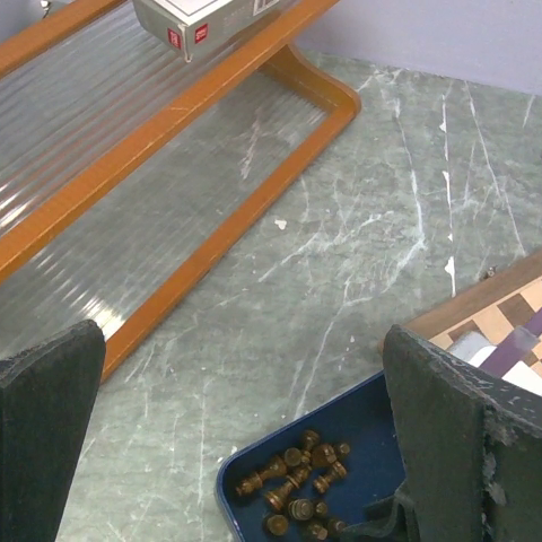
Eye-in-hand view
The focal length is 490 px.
1. Do you need to move left to be aligned with the box @ (194, 25)?
Yes
2. if the hand moves 0.1 m straight ahead, does it still fall short of the box @ (194, 25)
Yes
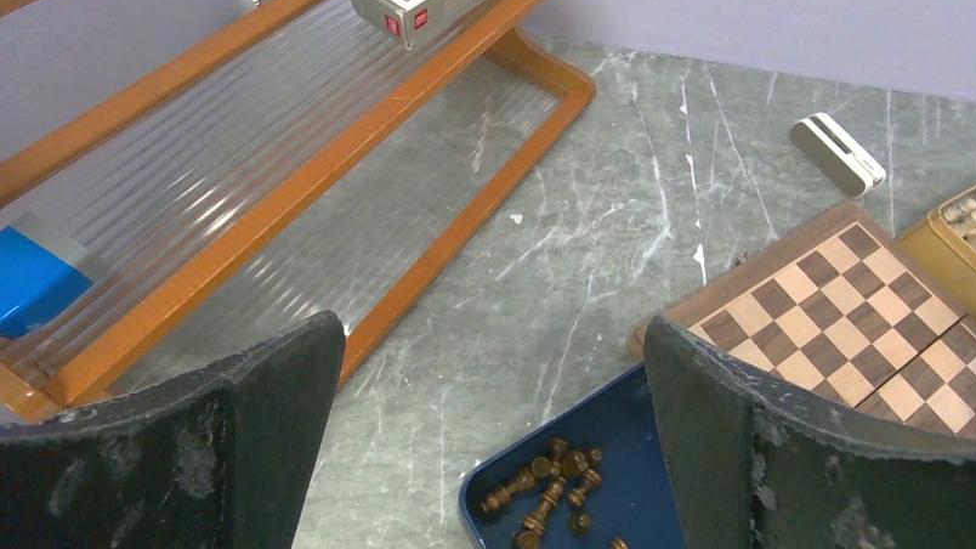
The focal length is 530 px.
3. Do you need to move left to be aligned with the chessboard @ (827, 311)?
No
4. if the hand moves 0.07 m straight ahead, does it still fall short of the chessboard @ (827, 311)
Yes
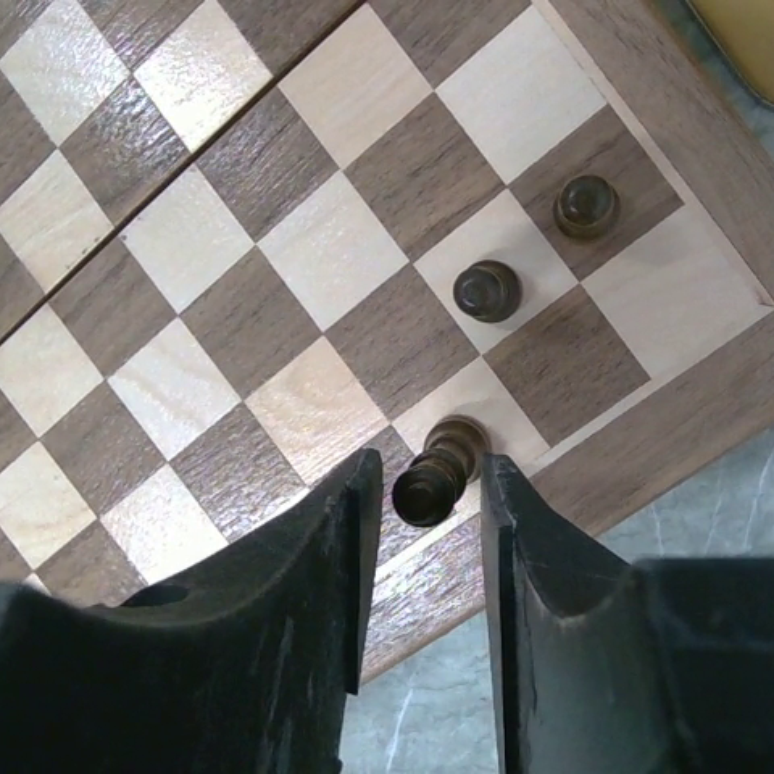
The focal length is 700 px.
5. Do you need to move left to be aligned with the chessboard @ (252, 342)?
Yes
6. if the hand moves 0.03 m straight ahead, does it still fall short of the chessboard @ (252, 342)
Yes
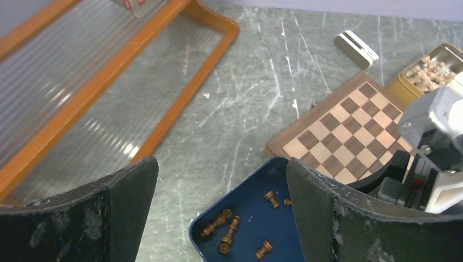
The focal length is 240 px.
7. Do you need to move left to be aligned with the board @ (344, 139)?
No
8. if the hand moves 0.09 m straight ahead, does it still fall short of the board @ (344, 139)
Yes
